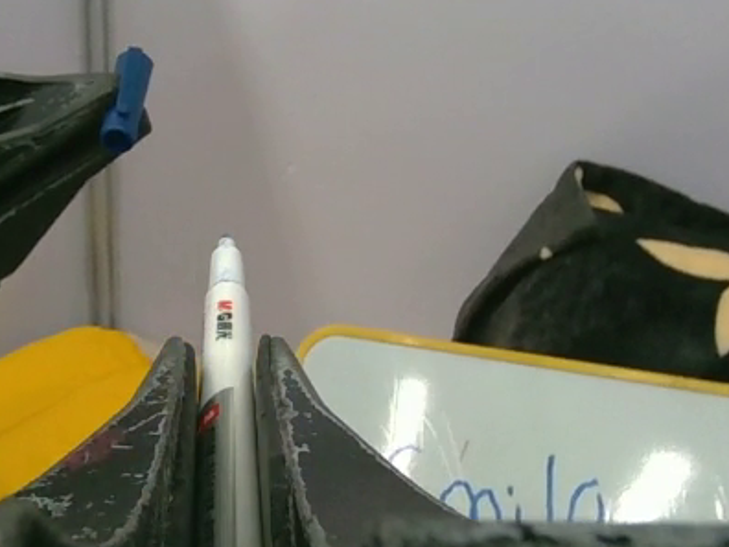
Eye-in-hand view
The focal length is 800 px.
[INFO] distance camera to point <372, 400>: 17.9 inches
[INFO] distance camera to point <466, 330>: 27.8 inches
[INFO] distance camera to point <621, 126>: 28.2 inches
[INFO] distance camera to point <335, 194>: 33.2 inches
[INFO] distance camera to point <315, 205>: 33.7 inches
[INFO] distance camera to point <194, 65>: 34.3 inches
